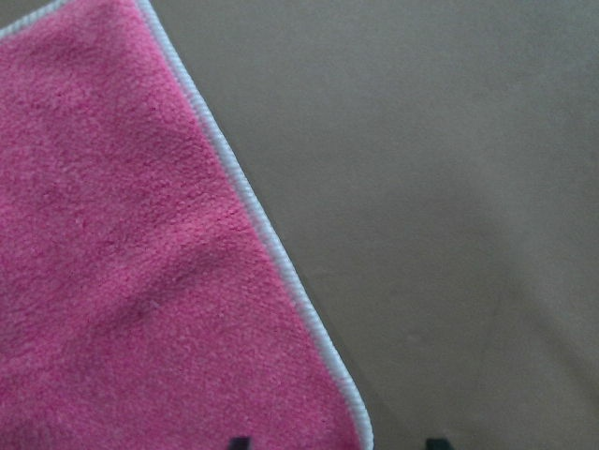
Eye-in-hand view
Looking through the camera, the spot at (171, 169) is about 6.8 inches away.
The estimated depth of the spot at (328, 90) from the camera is 6.7 inches.
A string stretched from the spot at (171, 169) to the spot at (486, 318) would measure 5.2 inches.
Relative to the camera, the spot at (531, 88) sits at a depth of 6.4 inches.
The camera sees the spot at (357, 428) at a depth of 6.3 inches.
